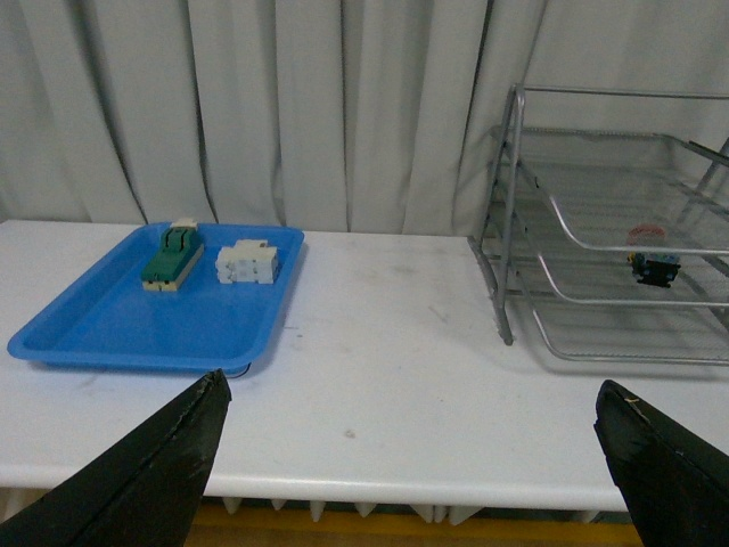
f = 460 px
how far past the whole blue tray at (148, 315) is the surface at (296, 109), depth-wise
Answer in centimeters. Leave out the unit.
8.6
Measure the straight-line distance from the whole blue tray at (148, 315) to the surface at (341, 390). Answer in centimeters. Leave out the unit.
27.1
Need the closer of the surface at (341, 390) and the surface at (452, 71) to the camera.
surface at (341, 390)
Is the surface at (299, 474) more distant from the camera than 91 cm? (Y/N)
N
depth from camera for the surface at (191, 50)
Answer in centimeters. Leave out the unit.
61.7
